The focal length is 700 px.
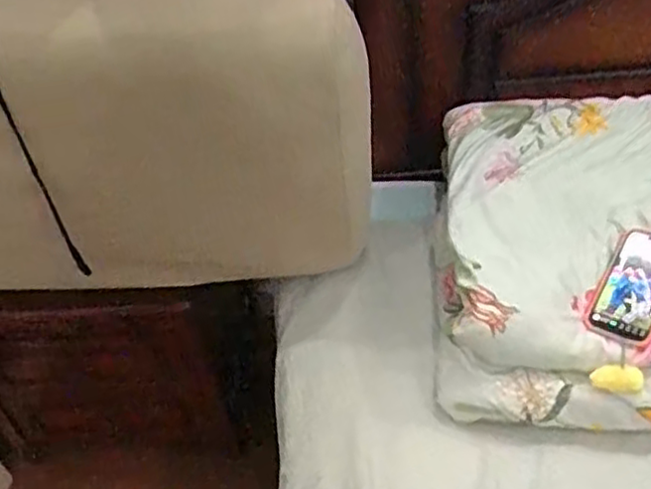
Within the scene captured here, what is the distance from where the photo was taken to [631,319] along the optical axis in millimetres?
855

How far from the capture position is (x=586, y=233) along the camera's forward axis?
0.918 metres

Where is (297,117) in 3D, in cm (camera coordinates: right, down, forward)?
(-4.1, -18.5, 102.8)

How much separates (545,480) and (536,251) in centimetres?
29.2

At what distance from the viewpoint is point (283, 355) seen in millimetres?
1116

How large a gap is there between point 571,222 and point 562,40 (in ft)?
1.184

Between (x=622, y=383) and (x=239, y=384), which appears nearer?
(x=622, y=383)

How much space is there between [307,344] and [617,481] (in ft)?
1.581

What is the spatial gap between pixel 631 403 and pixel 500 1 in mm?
609

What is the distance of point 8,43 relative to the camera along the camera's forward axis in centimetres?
90.4

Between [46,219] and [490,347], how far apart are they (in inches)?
30.16

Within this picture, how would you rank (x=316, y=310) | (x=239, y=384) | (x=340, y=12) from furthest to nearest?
(x=239, y=384) → (x=316, y=310) → (x=340, y=12)

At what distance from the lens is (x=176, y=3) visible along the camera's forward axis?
2.568ft

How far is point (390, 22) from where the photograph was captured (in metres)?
1.103

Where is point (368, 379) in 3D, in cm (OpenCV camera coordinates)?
(6.4, 20.0, 104.3)

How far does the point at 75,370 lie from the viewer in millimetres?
1270

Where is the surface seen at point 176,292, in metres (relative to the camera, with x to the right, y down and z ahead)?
(-0.258, 0.083, 1.217)

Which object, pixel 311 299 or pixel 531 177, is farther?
pixel 311 299

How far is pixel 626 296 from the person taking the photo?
864mm

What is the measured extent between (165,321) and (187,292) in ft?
0.238

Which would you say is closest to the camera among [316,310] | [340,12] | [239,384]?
[340,12]

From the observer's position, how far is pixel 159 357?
126.9 cm

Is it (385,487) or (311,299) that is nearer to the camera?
(385,487)
